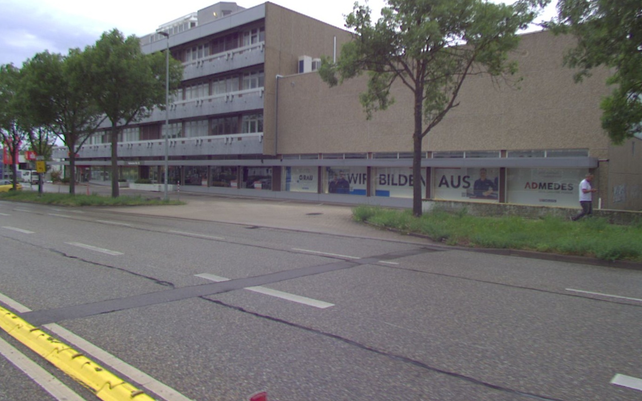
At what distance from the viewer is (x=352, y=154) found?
1383 inches

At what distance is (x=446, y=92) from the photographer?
16.4m

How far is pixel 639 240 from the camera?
9.60 meters

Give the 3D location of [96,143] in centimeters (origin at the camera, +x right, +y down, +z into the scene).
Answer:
(-3221, -800, 6598)

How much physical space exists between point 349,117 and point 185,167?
75.1 feet

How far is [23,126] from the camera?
3850 cm

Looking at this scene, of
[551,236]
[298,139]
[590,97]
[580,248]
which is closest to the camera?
[580,248]

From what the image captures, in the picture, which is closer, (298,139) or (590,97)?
(590,97)

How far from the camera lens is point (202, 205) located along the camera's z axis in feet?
93.0

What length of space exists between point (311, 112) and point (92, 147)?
40.4 meters

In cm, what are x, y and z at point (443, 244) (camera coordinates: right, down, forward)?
(320, 110, 1230)

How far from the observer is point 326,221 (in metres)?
18.0

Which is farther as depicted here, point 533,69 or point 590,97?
point 533,69

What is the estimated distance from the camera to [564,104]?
25075mm

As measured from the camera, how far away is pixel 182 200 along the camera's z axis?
32582mm

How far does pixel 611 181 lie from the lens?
24.0m

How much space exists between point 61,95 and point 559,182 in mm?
31916

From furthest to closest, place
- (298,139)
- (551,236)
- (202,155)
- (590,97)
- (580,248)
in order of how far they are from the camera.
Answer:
(202,155)
(298,139)
(590,97)
(551,236)
(580,248)

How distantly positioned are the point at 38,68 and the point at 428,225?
96.6ft

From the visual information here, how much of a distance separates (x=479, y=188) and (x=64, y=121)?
97.4 feet

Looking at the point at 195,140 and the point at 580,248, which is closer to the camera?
the point at 580,248

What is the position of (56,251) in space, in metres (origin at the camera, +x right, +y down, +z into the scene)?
(-5.90, 1.09, 10.40)

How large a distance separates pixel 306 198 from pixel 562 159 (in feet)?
65.7
